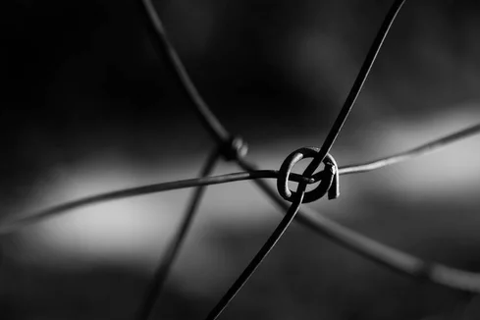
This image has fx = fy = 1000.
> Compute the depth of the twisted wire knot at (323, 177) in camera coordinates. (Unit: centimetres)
22.9 centimetres
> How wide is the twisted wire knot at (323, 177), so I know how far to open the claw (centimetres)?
1.4 centimetres
